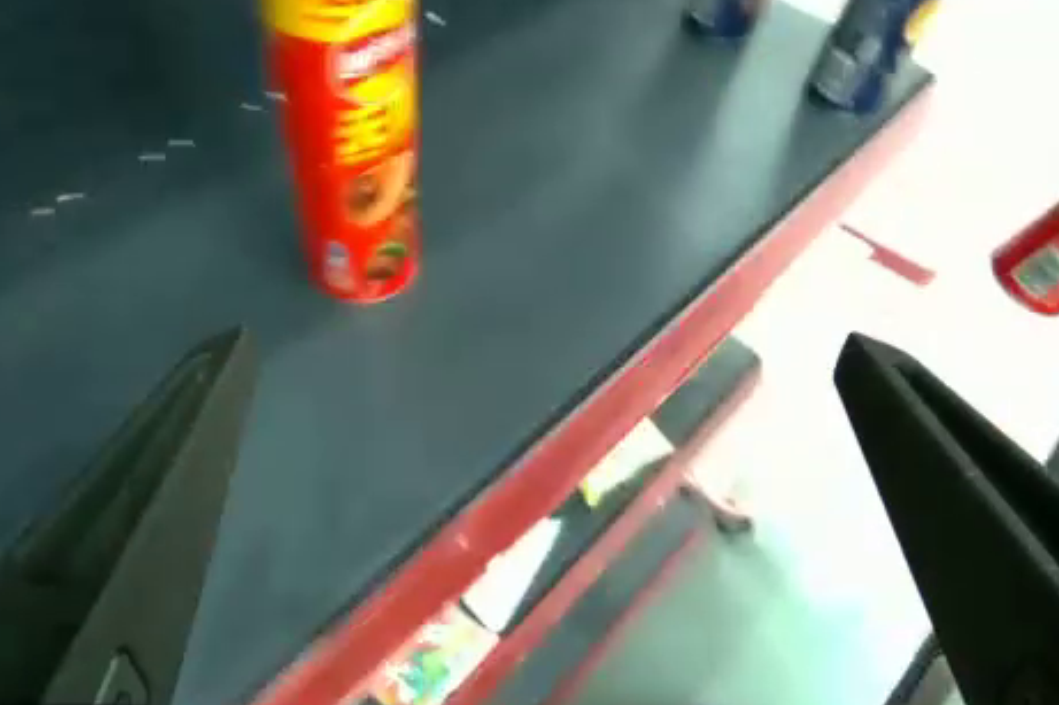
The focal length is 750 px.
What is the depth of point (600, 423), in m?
0.43
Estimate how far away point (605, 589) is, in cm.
121.9
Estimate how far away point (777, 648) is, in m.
1.32
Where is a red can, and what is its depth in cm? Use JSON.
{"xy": [341, 12], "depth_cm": 31.1}
